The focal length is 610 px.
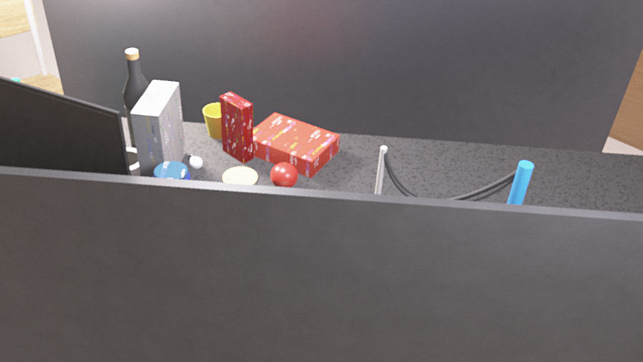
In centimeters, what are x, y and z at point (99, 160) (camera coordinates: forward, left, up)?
(117.9, 42.6, 3.9)

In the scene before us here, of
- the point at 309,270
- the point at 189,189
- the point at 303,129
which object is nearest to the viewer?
the point at 189,189

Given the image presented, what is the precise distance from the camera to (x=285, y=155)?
1.653 meters

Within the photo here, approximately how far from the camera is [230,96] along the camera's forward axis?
1.628 meters

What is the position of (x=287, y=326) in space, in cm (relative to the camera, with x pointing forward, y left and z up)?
(122.0, 6.8, -28.9)

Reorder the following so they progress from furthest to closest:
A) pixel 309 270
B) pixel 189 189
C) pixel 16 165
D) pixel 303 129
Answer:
pixel 303 129, pixel 16 165, pixel 309 270, pixel 189 189

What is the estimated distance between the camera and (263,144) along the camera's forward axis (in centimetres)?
167.5

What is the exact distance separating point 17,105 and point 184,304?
19.74 inches

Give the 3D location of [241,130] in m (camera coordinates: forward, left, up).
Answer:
(1.621, 0.211, 0.133)

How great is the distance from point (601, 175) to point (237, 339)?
111.9 centimetres

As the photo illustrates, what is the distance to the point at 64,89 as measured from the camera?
2.128 m

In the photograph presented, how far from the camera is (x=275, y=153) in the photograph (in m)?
1.668

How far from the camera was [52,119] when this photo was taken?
1.170 m

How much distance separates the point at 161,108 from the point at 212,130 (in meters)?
0.291

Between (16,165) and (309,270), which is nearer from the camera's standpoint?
(309,270)

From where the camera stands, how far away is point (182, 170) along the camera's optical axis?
1.483 m

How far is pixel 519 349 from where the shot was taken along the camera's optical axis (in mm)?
1221

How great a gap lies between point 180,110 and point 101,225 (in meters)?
0.599

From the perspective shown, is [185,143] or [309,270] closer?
[309,270]

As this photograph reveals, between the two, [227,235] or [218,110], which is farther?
[218,110]

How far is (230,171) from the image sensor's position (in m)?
1.649

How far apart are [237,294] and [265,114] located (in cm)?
106.8

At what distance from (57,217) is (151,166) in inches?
18.75
